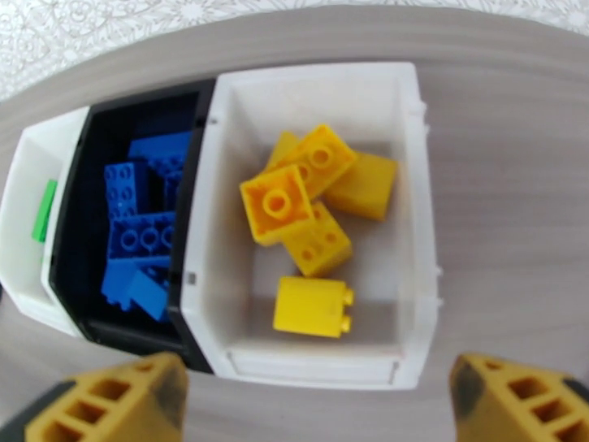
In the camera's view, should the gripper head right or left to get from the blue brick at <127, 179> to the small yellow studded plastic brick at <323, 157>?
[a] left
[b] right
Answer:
b
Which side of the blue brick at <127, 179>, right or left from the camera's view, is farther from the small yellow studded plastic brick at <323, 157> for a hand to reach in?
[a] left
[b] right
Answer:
a
